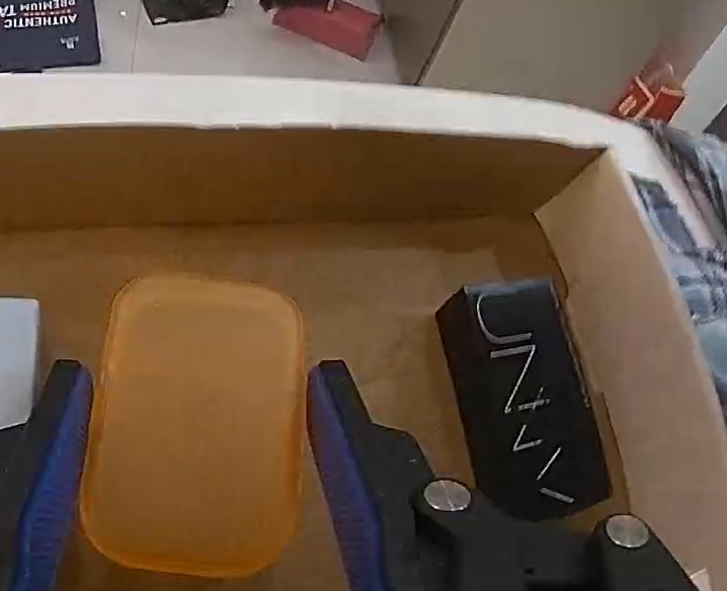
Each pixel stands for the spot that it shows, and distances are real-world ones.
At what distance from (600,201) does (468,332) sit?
0.064 m

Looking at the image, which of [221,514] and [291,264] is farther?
[291,264]

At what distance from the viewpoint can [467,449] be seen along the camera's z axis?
16.5cm

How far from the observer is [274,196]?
158 mm

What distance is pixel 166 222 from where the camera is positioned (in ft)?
0.507

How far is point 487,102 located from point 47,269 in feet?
0.633

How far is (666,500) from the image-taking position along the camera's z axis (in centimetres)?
16.5

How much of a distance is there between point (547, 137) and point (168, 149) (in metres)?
0.107

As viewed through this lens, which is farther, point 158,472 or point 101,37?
point 101,37

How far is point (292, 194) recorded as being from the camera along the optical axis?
0.160 m

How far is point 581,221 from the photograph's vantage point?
0.193m

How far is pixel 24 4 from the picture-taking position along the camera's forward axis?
1.115 m

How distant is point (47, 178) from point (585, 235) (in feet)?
0.523

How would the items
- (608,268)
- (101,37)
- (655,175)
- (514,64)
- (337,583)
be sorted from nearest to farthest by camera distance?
(337,583), (608,268), (655,175), (101,37), (514,64)

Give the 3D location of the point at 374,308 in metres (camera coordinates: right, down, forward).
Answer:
(0.003, 0.004, 0.173)

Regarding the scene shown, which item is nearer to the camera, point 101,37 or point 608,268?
point 608,268

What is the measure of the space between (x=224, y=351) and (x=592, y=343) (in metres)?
0.128

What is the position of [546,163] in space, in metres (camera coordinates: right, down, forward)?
(0.057, -0.038, 0.182)

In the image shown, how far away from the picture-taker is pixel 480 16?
112.9 cm

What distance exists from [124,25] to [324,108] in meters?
1.210

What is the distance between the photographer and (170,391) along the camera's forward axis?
0.360ft

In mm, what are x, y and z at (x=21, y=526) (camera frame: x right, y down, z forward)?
(-40, 30, 64)

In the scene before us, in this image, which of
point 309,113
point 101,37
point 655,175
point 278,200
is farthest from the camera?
point 101,37
